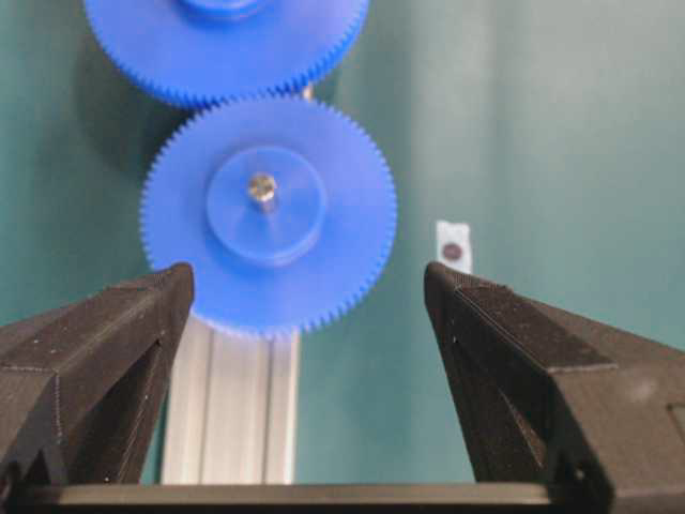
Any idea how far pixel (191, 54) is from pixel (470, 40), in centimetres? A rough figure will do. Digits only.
17
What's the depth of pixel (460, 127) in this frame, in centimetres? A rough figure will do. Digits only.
39
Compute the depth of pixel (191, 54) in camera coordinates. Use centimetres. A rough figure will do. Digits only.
35
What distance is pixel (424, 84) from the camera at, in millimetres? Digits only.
400
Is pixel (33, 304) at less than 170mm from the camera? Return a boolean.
false
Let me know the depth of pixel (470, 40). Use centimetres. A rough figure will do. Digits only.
41
